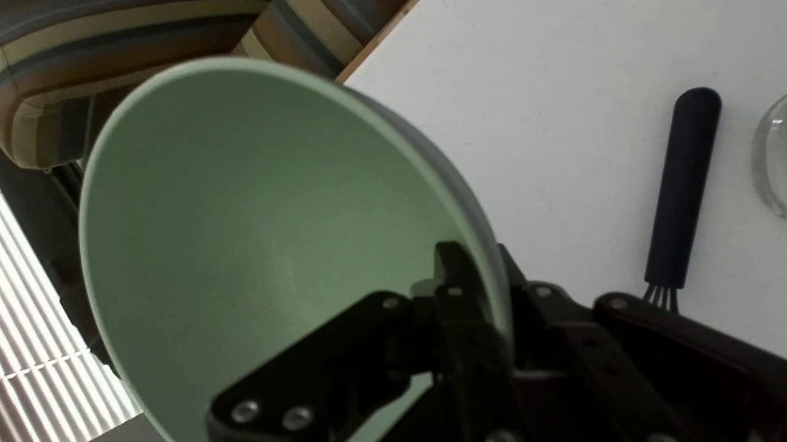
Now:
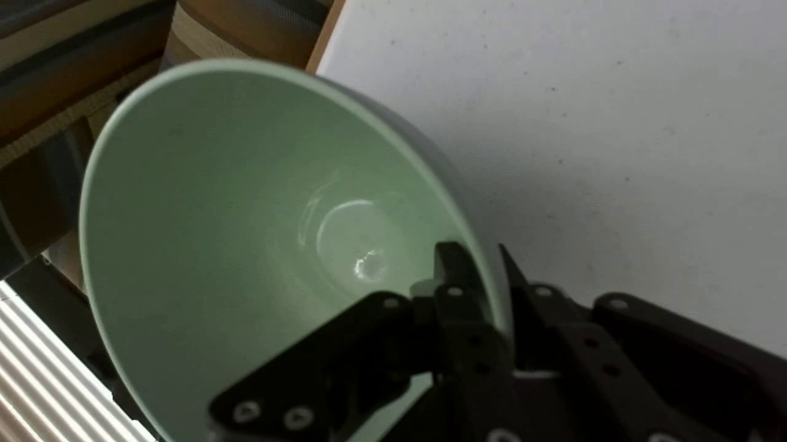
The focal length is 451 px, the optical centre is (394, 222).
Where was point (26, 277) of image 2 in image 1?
[19, 180]
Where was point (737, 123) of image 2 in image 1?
[507, 179]
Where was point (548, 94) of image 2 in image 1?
[437, 144]
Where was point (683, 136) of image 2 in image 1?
[487, 179]
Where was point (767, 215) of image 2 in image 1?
[511, 223]
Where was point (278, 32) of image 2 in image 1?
[313, 68]
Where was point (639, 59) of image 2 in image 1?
[476, 140]
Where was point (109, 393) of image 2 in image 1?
[56, 299]
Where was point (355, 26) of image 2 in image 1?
[357, 83]
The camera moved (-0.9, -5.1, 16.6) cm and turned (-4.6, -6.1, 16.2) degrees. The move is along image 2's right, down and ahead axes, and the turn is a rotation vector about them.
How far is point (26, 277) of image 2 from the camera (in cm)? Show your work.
Same point in image 1: (19, 180)
Lens distortion: small
Corrected for the turn = (19, 180) rotated by (4.6, 6.1, -16.2) degrees = (91, 241)
Parallax in x = 91 - 26 = 65 px
Pixels from centre = 91 - 394 = -303 px
Depth = (focal length * move right - pixels from centre * move ahead) / parallax = (451 * (-0.9) - (-303) * 16.6) / 65 = (-405.9 - (-5029.8)) / 65 = 4623.9 / 65 = 71.1 cm
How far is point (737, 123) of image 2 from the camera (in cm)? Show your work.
Same point in image 1: (507, 179)
Lens distortion: small
Corrected for the turn = (507, 179) rotated by (4.6, 6.1, -16.2) degrees = (538, 102)
Parallax in x = 538 - 737 = -199 px
Pixels from centre = 538 - 394 = 144 px
Depth = (focal length * move right - pixels from centre * move ahead) / parallax = (451 * (-0.9) - 144 * 16.6) / (-199) = (-405.9 - 2390.4) / (-199) = -2796.3 / (-199) = 14.1 cm
